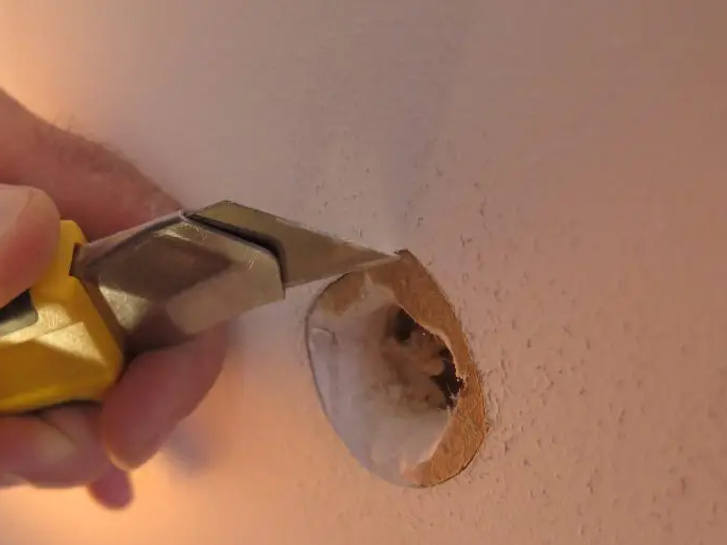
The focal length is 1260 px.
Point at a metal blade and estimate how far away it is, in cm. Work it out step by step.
Location: (205, 269)
Edge pixels: (87, 288), (393, 256)
Apparent size = √((393 − 87)² + (288 − 256)²) = 308 px
True size ≈ 5.6 cm
Distance from the camera = focal length × true size / apparent size = 1260 × 5.6 / 308 = 22.9 cm
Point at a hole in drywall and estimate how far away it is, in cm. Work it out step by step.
Location: (398, 373)
Edge pixels: (357, 273), (438, 481)
Apparent size = √((438 − 357)² + (481 − 273)²) = 223 px
True size ≈ 4.5 cm
Distance from the camera = focal length × true size / apparent size = 1260 × 4.5 / 223 = 25.4 cm
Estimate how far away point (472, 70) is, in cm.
20.7
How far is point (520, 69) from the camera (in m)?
0.200
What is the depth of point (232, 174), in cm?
25.6
